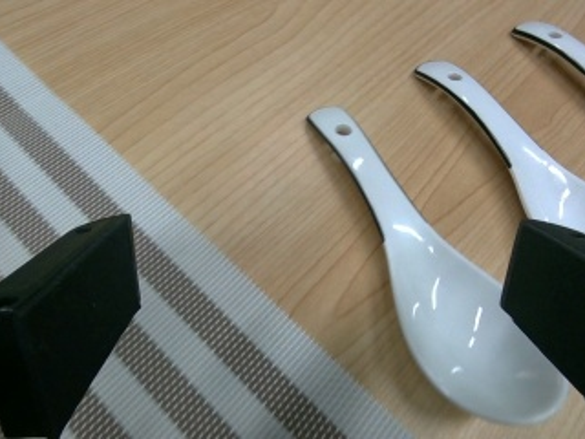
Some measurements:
**Question:** What distance is the surface at (280, 361) from the camera at?
**Answer:** about 0.132 m

**Question:** Give the depth of the surface at (64, 97) relative to the camera.
**Answer:** about 0.173 m

**Question:** Tell me the distance between the camera and the surface at (392, 372).
**Answer:** about 0.133 m

**Question:** What distance is the surface at (231, 72) from the camera at?
**Answer:** about 0.187 m

**Question:** how far the surface at (280, 361) from the surface at (231, 72)
**Answer:** about 0.132 m

